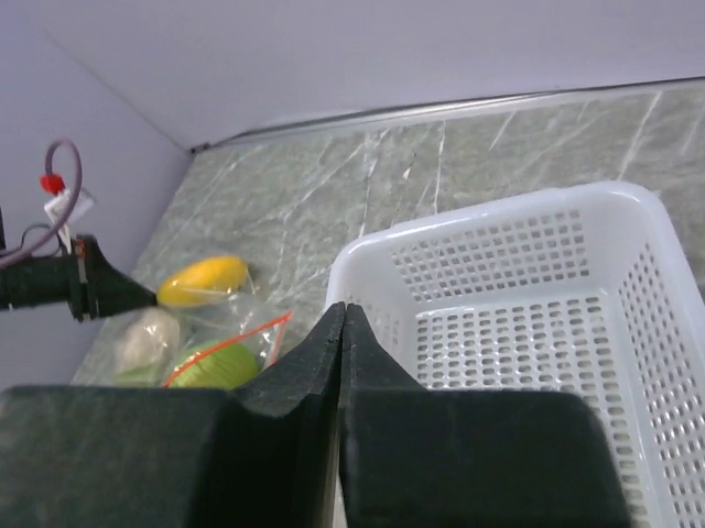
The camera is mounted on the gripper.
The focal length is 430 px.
In the gripper's forward direction, the gap from the tips to the white slotted basket at (529, 318) measures 13.4 centimetres.
The left/right gap between the gripper fingers and the white slotted basket at (529, 318) measures 15.9 centimetres right.
